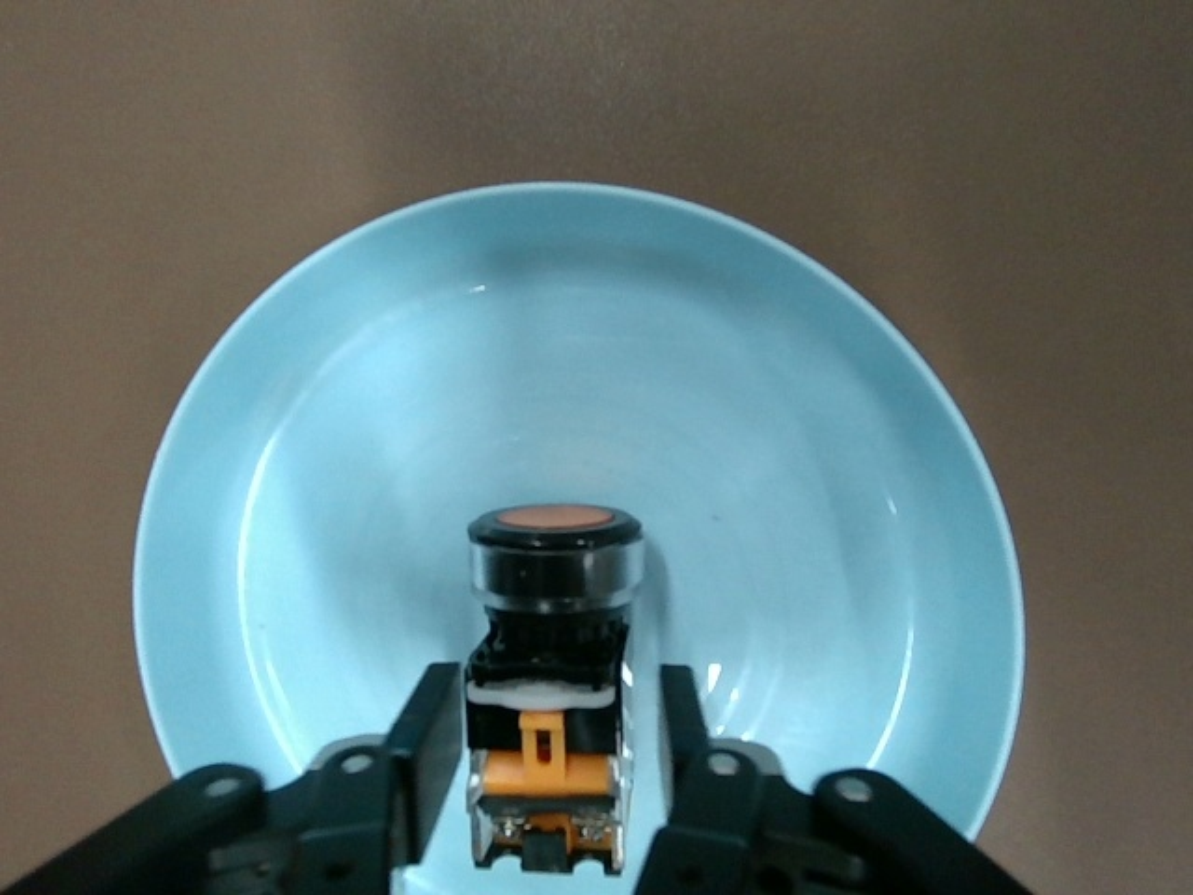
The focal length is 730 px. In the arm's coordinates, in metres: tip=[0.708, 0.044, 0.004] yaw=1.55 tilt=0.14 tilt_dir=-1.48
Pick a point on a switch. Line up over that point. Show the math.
Switch: at (556, 560)
Spot straight below the gripper: (557, 728)
Gap right in the image: about 0.008 m
Gap up in the image: about 0.046 m
Image right, in the arm's axes = (cos(yaw), sin(yaw)) = (cos(1.55), sin(1.55)) = (0.021, 1.000)
Image up, in the arm's axes = (-sin(yaw), cos(yaw)) = (-1.000, 0.021)
Move = gap right * image right + gap up * image up = 0.008 * (0.021, 1.000) + 0.046 * (-1.000, 0.021) = (-0.046, 0.009) m
Target = tip + move = (0.708, 0.044) + (-0.046, 0.009) = (0.662, 0.053) m
Distance to move = sqrt((-0.046)^2 + 0.009^2) = 0.047 m
Already lined up (within 0.02 m)? 0.047 >= 0.02, so no
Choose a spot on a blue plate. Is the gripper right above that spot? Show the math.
Blue plate: at (560, 319)
Spot straight below the gripper: (557, 728)
Gap right in the image: about 0.003 m
Gap up in the image: about 0.091 m
Image right, in the arm's axes = (cos(yaw), sin(yaw)) = (cos(1.55), sin(1.55)) = (0.021, 1.000)
Image up, in the arm's axes = (-sin(yaw), cos(yaw)) = (-1.000, 0.021)
Move = gap right * image right + gap up * image up = 0.003 * (0.021, 1.000) + 0.091 * (-1.000, 0.021) = (-0.091, 0.005) m
Target = tip + move = (0.708, 0.044) + (-0.091, 0.005) = (0.617, 0.049) m
Distance to move = sqrt((-0.091)^2 + 0.005^2) = 0.091 m
Lined up (within 0.02 m)? 0.091 >= 0.02, so no
